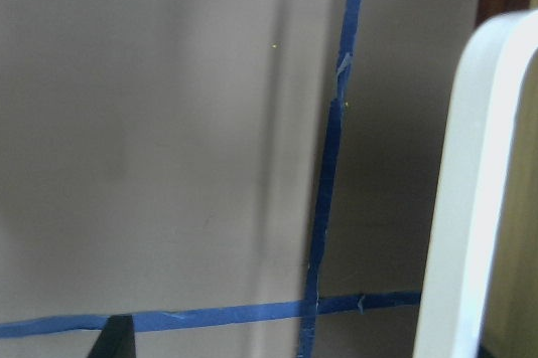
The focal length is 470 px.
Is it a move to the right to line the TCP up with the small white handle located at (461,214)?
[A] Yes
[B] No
A
